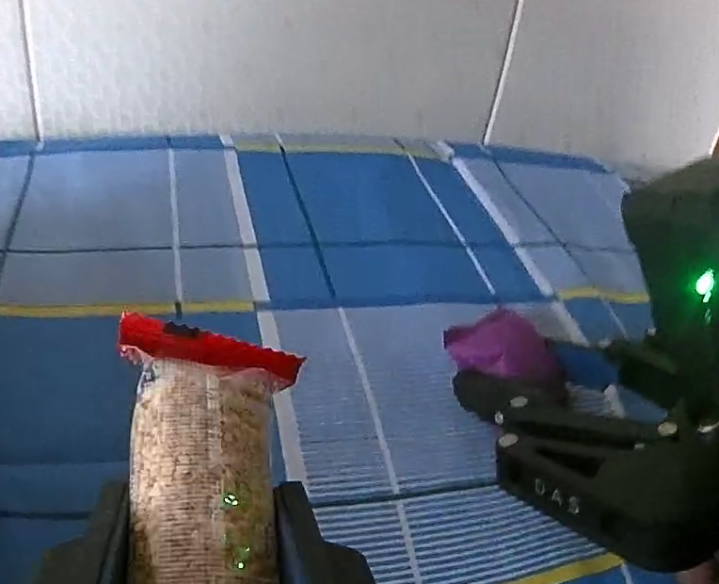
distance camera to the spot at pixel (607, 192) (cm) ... 50.5
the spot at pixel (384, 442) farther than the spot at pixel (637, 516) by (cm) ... 10.0
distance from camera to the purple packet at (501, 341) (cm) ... 27.7
